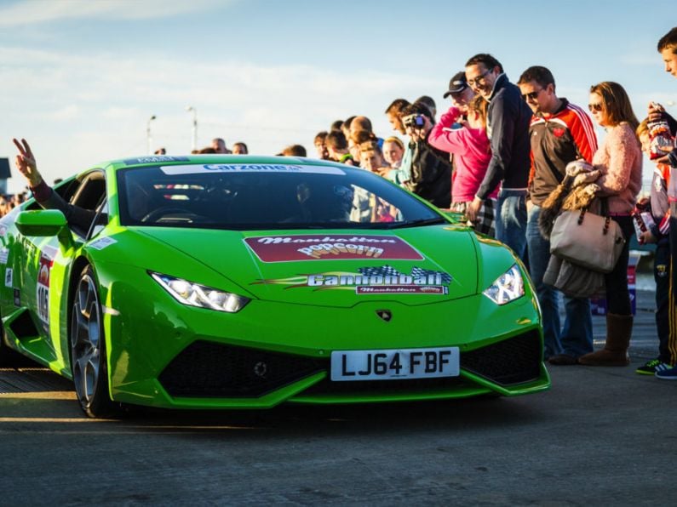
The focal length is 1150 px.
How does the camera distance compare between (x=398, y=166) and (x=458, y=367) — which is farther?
(x=398, y=166)

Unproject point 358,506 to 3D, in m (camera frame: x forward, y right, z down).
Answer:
(3.46, 0.06, 0.76)

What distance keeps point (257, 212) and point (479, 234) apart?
1106mm

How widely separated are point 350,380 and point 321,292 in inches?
15.5

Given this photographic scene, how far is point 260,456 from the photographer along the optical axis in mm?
4277

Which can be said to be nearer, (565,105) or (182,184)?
(182,184)

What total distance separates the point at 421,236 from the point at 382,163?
494cm

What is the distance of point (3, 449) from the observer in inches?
176

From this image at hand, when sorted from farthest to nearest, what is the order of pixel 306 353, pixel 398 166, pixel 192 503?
pixel 398 166, pixel 306 353, pixel 192 503

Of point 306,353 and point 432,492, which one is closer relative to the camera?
point 432,492

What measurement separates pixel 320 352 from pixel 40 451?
115 cm

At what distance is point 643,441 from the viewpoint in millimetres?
4570

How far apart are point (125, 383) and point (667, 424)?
2.33 m

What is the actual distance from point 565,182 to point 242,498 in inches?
164

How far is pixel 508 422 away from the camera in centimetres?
504

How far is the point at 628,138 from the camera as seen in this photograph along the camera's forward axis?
697 centimetres

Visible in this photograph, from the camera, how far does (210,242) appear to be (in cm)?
509

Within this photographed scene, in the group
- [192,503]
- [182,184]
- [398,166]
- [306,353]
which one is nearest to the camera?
[192,503]

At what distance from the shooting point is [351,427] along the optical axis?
16.1ft

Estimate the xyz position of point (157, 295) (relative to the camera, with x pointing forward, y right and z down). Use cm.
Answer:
(473, -74, 17)

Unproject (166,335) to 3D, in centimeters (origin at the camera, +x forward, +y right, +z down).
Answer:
(464, -69, 33)

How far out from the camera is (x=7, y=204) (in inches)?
1240

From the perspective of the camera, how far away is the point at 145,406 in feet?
16.8
